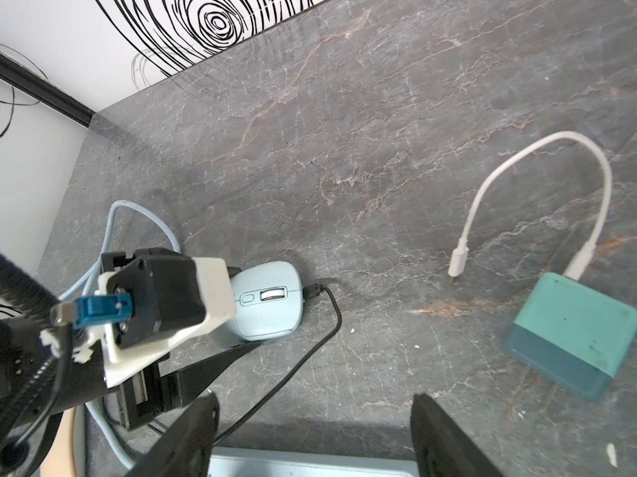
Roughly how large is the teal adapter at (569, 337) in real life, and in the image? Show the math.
True size: about 4.6 cm
Edge pixels: (550, 377), (594, 290)
Size in the image = sqrt((594 - 550)^2 + (377 - 290)^2) = 97 px
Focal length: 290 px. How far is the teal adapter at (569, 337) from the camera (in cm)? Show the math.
Distance from the camera = focal length * true size / size in the image = 290 * 4.6 / 97 = 13.8 cm
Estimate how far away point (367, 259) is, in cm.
23.2
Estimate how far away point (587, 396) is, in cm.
13.4
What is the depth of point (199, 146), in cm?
39.3
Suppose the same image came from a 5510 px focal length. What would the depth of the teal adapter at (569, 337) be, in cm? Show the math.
Distance from the camera = focal length * true size / size in the image = 5510 * 4.6 / 97 = 261.3 cm
